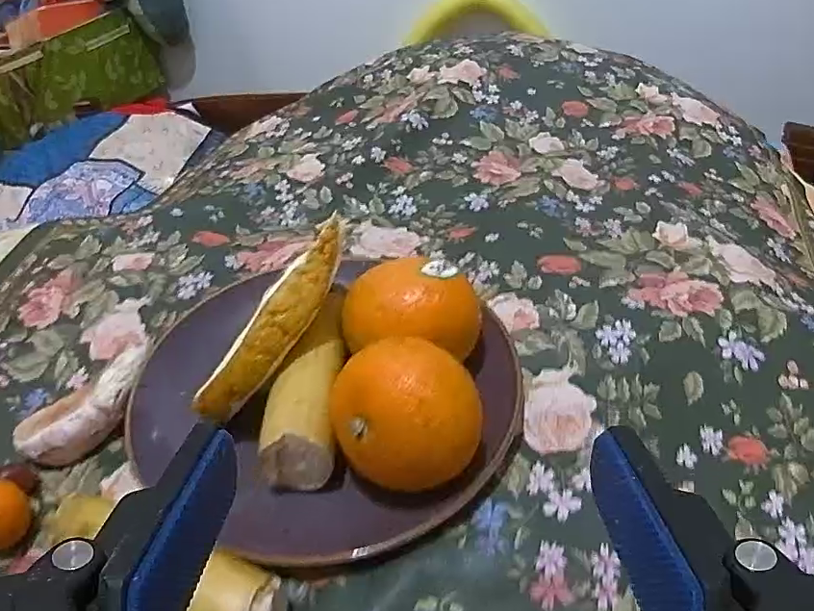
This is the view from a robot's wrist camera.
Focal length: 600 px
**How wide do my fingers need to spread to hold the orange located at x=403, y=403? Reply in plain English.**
59 mm

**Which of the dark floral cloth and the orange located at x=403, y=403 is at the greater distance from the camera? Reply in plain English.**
The dark floral cloth is further.

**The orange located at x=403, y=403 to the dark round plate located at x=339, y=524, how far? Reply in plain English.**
They're about 63 mm apart.

